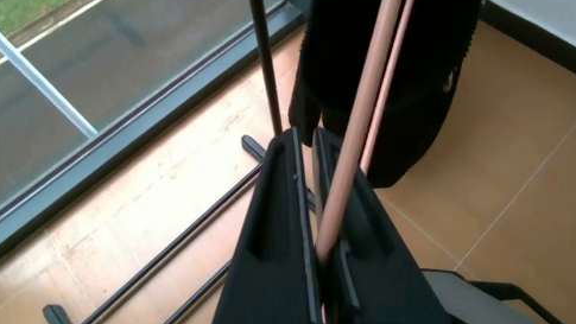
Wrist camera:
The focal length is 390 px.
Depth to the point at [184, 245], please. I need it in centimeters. 115.7 cm
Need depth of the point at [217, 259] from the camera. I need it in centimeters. 112.5 cm
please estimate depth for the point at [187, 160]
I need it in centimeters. 129.4 cm
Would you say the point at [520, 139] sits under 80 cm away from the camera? no
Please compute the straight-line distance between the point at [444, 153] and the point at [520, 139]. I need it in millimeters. 242 mm
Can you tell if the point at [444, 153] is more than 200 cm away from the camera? no
